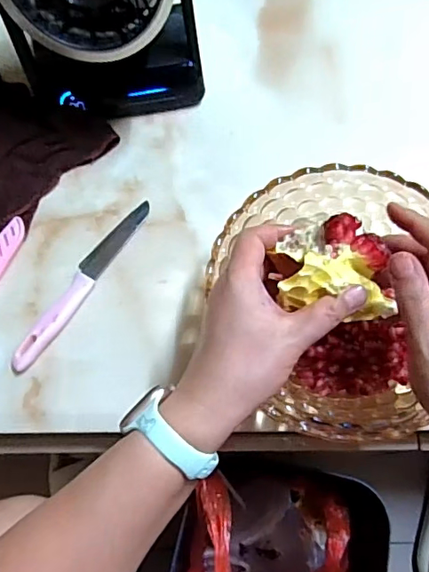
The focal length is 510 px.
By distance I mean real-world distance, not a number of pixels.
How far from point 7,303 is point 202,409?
27.0 centimetres

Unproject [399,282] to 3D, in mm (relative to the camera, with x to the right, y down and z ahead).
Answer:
(114, -1, 303)

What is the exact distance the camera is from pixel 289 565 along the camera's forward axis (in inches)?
24.97

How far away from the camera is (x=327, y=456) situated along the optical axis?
832 mm

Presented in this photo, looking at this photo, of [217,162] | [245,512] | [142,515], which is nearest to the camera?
[142,515]

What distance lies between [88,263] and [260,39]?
313mm

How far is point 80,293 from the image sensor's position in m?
0.490

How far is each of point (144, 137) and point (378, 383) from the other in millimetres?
341

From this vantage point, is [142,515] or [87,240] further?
[87,240]

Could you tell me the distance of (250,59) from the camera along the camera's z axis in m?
0.579

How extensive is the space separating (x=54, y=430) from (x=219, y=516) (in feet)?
0.589

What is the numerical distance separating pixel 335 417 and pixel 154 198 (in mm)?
278

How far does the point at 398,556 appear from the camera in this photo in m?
0.787

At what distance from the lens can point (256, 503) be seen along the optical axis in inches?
25.31

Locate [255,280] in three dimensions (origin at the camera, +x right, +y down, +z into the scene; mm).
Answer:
(28, -3, 335)

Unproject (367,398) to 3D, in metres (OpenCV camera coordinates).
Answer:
(0.131, 0.096, 0.418)

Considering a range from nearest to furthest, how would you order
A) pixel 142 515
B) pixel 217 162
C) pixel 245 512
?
1. pixel 142 515
2. pixel 217 162
3. pixel 245 512

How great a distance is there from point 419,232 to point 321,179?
145 mm

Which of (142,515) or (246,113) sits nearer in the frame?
(142,515)

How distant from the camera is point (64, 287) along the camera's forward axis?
0.495m

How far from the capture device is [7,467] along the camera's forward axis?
3.140 ft

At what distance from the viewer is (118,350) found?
1.550 ft
